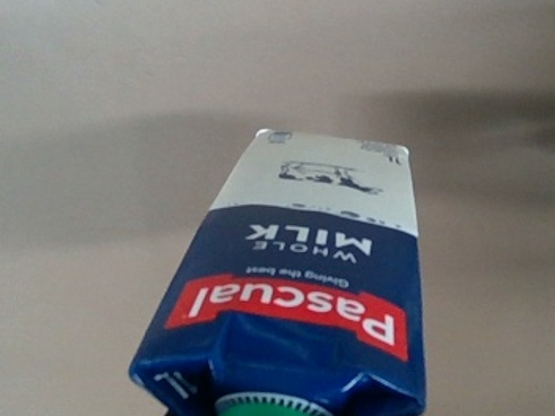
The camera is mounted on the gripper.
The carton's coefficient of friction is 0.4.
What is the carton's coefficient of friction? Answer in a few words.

0.4

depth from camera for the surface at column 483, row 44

That's 410 millimeters.

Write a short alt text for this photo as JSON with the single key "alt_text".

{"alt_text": "An upside-down view of a Pascual whole milk carton against a plain beige background"}

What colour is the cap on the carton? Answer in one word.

Green

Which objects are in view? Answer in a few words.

A milk carton with a cap

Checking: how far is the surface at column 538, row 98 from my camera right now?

421 millimeters from the camera.

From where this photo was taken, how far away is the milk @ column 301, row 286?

142 millimeters from the camera.

